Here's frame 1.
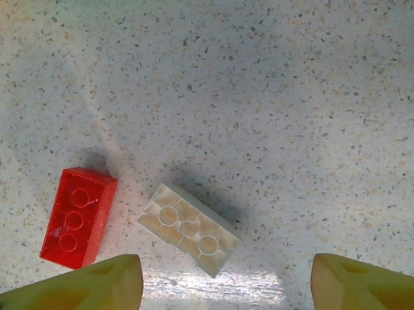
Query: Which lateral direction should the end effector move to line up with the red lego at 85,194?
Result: left
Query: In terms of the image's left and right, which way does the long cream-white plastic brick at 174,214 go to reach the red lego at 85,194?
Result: left
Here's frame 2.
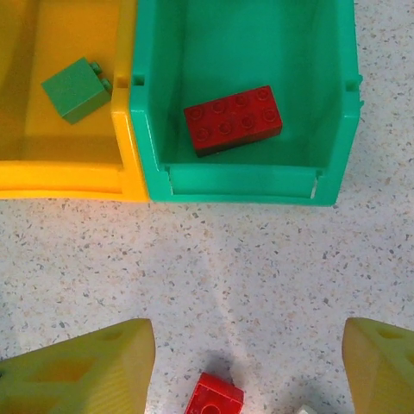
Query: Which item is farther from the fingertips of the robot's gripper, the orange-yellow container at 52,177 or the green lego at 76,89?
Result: green lego
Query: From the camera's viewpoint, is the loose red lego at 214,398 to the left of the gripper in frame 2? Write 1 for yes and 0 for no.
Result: 1
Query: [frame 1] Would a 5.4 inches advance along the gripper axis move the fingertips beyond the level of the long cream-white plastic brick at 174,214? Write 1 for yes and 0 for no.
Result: 1
